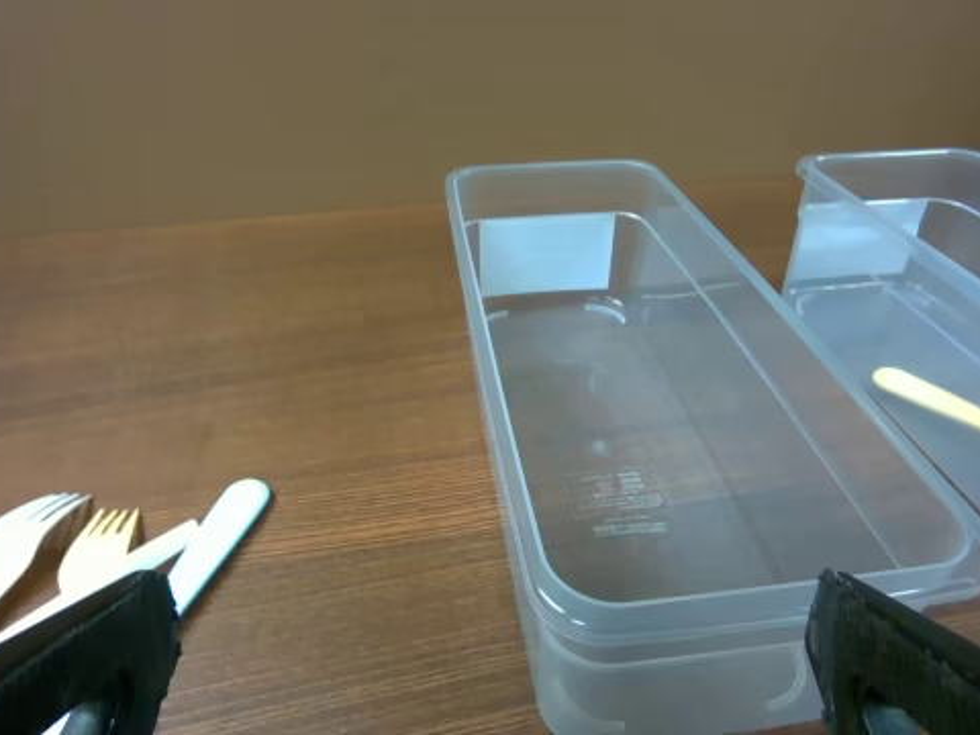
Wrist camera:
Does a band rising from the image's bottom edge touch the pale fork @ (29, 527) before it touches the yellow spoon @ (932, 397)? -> yes
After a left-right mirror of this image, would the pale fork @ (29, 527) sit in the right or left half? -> right
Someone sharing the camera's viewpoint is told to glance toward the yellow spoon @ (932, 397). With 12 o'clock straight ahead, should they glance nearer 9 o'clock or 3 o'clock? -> 3 o'clock
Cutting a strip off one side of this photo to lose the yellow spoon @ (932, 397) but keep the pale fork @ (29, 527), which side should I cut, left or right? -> right
